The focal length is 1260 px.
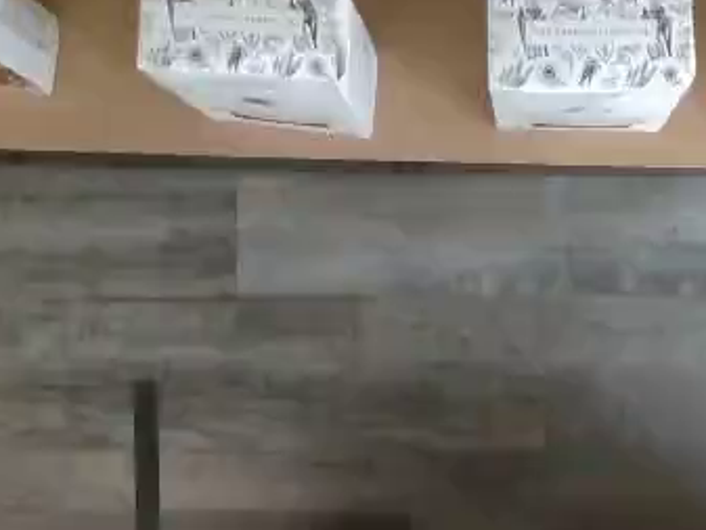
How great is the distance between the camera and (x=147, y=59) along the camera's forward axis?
773 millimetres

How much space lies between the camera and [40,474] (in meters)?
1.029

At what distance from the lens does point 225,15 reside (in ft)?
2.516

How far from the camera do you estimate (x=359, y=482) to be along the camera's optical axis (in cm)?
99.3

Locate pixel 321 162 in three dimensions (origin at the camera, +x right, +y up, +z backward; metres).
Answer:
(-0.024, 0.080, -1.007)

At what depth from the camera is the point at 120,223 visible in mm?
1028

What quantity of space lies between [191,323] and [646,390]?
1.187 ft

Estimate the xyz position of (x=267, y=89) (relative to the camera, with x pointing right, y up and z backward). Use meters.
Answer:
(-0.052, 0.107, -0.793)

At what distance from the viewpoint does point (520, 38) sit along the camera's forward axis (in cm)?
74.5

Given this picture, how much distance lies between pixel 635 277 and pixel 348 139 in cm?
24.6

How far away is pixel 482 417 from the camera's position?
981 mm

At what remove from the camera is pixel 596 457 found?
38.05 inches

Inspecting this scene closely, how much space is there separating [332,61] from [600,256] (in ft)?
1.040

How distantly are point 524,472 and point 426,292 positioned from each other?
161 mm

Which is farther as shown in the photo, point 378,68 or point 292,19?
point 378,68

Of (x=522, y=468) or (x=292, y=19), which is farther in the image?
(x=522, y=468)

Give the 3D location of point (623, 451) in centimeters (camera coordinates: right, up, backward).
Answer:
(21.0, -14.5, -96.3)

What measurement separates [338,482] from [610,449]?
8.51 inches

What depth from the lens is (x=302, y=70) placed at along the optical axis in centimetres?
75.9

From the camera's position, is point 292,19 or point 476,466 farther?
point 476,466

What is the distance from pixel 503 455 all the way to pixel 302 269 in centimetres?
21.6
